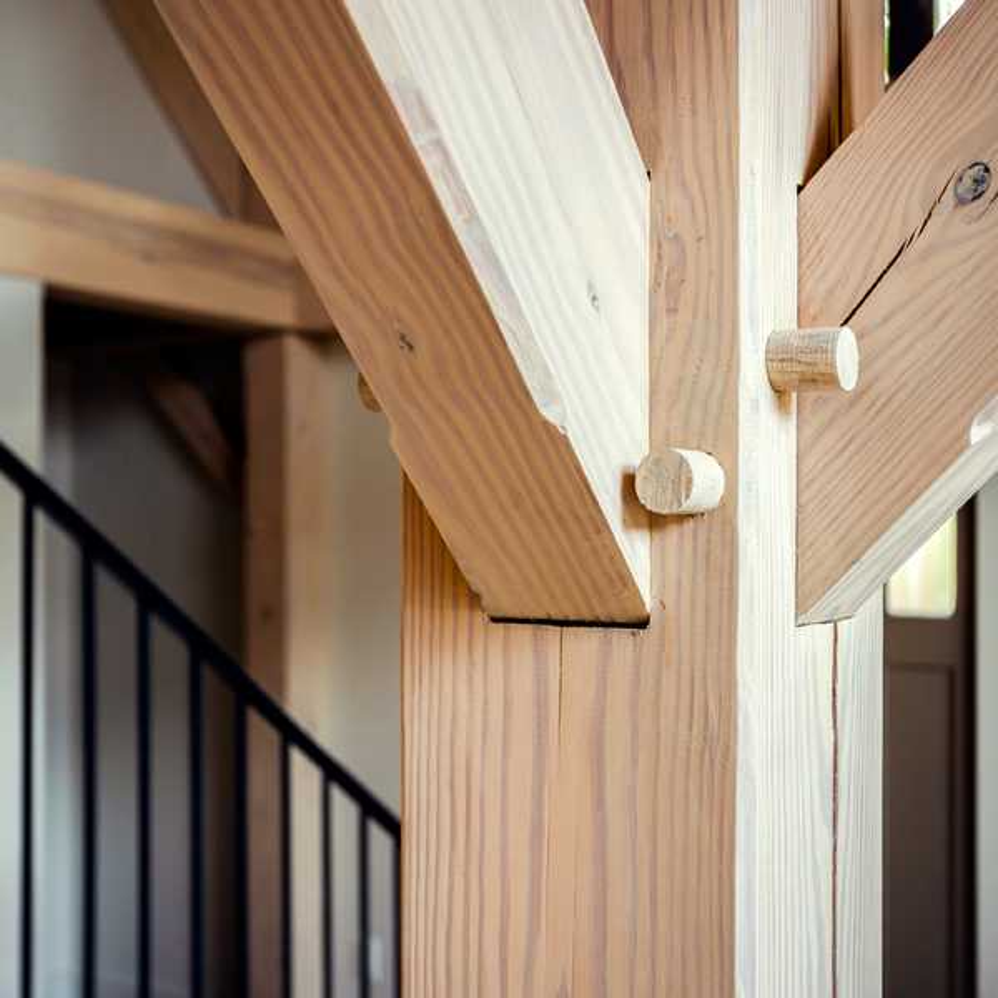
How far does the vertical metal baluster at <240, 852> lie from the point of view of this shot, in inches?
roughly 119.0 in
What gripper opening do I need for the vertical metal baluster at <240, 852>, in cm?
roughly 1.5 cm
